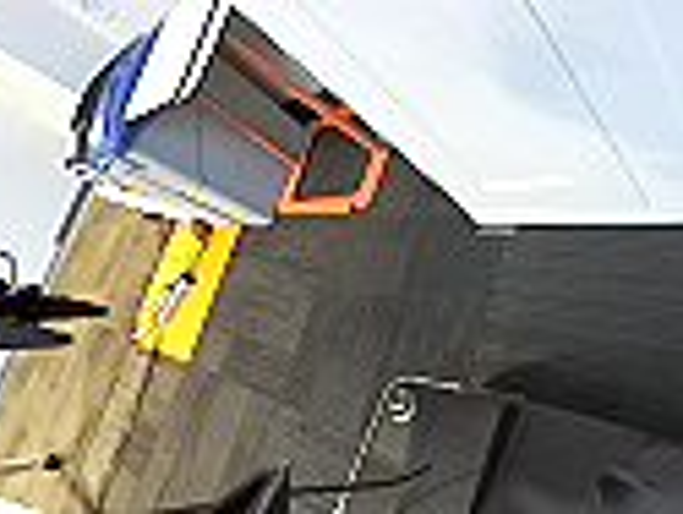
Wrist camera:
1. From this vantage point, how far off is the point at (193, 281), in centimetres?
roughly 212.9 cm
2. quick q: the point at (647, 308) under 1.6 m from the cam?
yes
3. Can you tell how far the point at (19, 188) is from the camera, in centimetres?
roughly 207.3 cm
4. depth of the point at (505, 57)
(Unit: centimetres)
roughly 65.6 cm
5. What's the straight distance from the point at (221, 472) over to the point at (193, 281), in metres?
roughly 0.881 m
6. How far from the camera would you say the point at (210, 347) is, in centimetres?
roughly 185.5 cm
